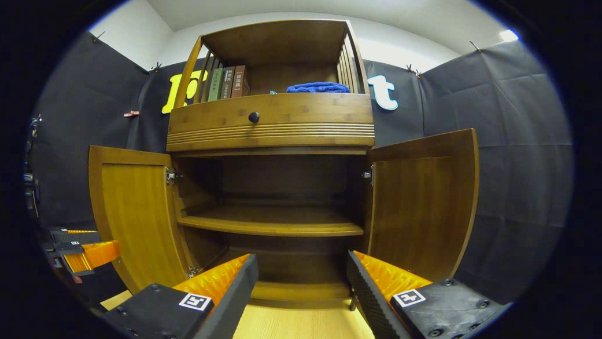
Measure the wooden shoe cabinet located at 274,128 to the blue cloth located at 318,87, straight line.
About 9.0 cm.
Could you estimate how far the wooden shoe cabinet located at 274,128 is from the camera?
About 15.6 cm.
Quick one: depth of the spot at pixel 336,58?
About 28.4 cm.
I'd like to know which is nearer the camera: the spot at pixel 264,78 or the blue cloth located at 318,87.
The blue cloth located at 318,87.
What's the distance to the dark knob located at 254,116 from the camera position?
About 15.0 cm.
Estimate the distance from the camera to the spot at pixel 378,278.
About 8.1 cm.
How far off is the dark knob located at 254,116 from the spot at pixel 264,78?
About 21.7 cm.
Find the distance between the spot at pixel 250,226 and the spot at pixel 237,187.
About 15.4 cm.
